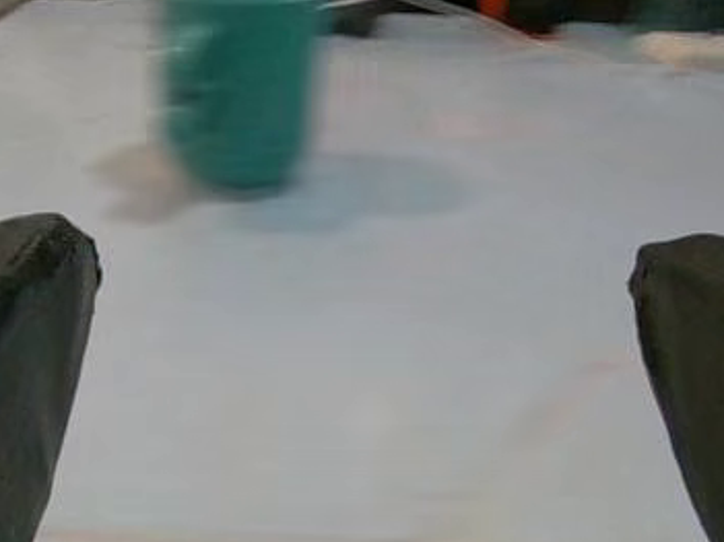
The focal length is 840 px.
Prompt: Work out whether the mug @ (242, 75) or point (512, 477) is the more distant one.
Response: mug @ (242, 75)

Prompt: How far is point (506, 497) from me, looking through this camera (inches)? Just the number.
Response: 9.0

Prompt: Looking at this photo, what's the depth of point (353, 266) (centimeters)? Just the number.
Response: 33.8

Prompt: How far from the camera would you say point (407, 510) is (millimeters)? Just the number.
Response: 220

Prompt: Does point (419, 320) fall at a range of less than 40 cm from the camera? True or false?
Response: True

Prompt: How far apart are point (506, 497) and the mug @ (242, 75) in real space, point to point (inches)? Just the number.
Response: 8.2

